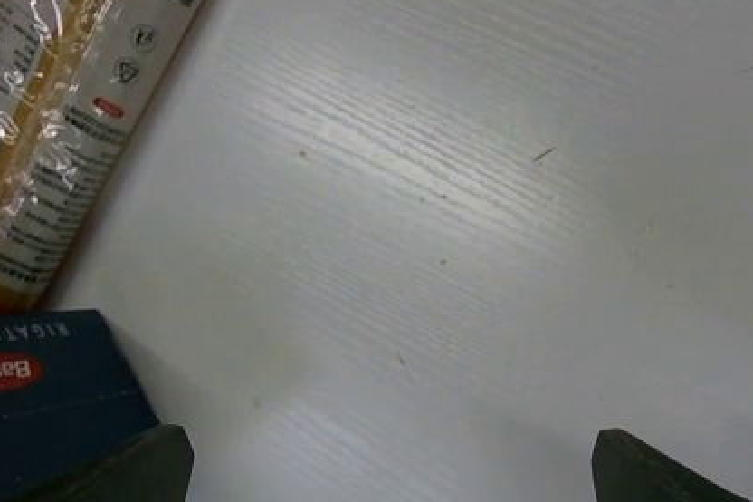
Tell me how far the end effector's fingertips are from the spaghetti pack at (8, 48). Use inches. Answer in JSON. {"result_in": 10.3}
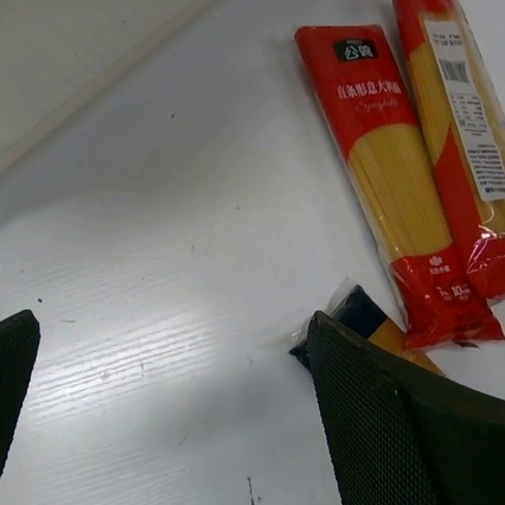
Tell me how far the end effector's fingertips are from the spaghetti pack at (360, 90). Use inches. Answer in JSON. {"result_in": 12.7}
